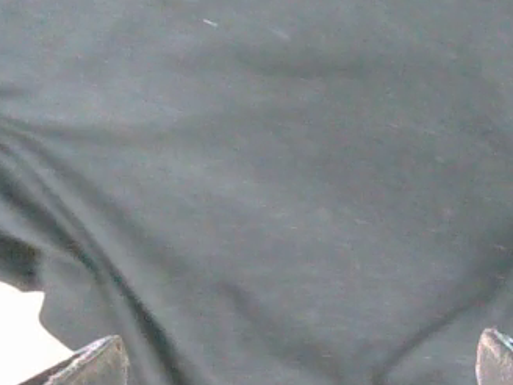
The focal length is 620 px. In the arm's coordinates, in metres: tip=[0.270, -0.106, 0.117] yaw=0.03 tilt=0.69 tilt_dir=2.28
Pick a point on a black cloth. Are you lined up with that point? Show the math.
Black cloth: at (291, 143)
Going straight down, the gripper lands at: (424, 234)
Error right in the image ≈ -0.056 m
Error up in the image ≈ 0.032 m
Image right, in the arm's axes = (cos(yaw), sin(yaw)) = (cos(0.03), sin(0.03)) = (1.000, 0.030)
Image up, in the arm's axes = (-sin(yaw), cos(yaw)) = (-0.030, 1.000)
Move = error right · image right + error up · image up = -0.056 · (1.000, 0.030) + 0.032 · (-0.030, 1.000) = (-0.057, 0.030) m
Goal = tip + move = (0.270, -0.106) + (-0.057, 0.030) = (0.213, -0.076) m
Distance to move = √((-0.057)² + 0.030²) = 0.064 m
Lined up (within 0.02 m)? 0.064 ≥ 0.02, so no
